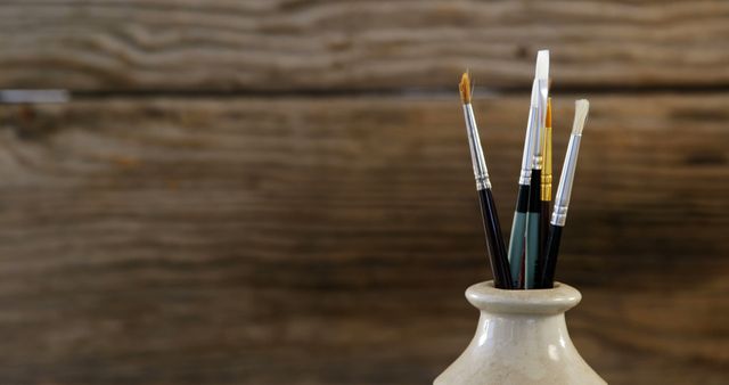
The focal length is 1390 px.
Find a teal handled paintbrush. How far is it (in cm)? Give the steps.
Position in the image: (526, 174)
Endpoints: (515, 284), (542, 51)
Apparent span = sqrt((542 - 515)^2 + (284 - 51)^2) = 235 px
Real span: about 8.2 cm
Distance from the camera = focal length * real span / apparent span = 1390 * 8.2 / 235 = 48.5 cm
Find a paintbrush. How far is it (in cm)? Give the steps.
Position in the image: (534, 169)
Endpoints: (525, 287), (541, 50)
Apparent span = sqrt((541 - 525)^2 + (287 - 50)^2) = 238 px
Real span: about 8.3 cm
Distance from the camera = focal length * real span / apparent span = 1390 * 8.3 / 238 = 48.5 cm
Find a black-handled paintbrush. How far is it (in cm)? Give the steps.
Position in the image: (484, 194)
Endpoints: (464, 73), (505, 287)
Apparent span = sqrt((505 - 464)^2 + (287 - 73)^2) = 218 px
Real span: about 7.6 cm
Distance from the camera = focal length * real span / apparent span = 1390 * 7.6 / 218 = 48.5 cm
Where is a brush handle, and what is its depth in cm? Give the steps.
Position in the image: (533, 229)
Endpoints: (527, 288), (537, 169)
Apparent span = sqrt((537 - 527)^2 + (288 - 169)^2) = 119 px
Real span: about 4.2 cm
Distance from the camera = focal length * real span / apparent span = 1390 * 4.2 / 119 = 49.1 cm
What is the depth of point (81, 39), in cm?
61.0
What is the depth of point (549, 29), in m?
0.605
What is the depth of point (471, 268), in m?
0.613
